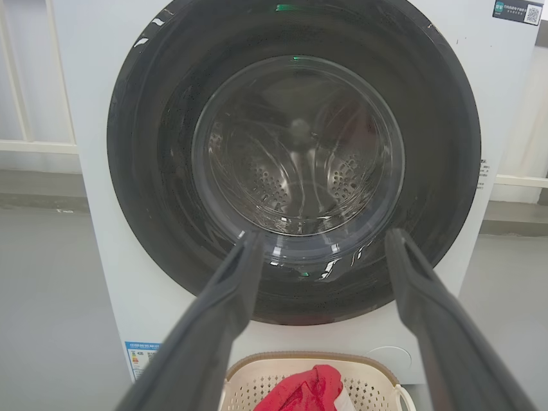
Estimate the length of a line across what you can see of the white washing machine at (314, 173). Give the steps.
Actual span ≈ 59.9 cm
Opposite edges: (83, 173), (494, 173)
Span in the image = 494 - 83 = 411 px
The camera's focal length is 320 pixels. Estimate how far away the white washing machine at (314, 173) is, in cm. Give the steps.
Depth = focal length · actual span / span in the image = 320 · 59.9 / 411 = 46.6 cm
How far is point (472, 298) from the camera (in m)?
0.966
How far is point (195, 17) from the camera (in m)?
0.349
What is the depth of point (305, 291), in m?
0.486
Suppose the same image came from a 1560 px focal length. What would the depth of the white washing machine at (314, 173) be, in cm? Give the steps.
Depth = focal length · actual span / span in the image = 1560 · 59.9 / 411 = 227.4 cm
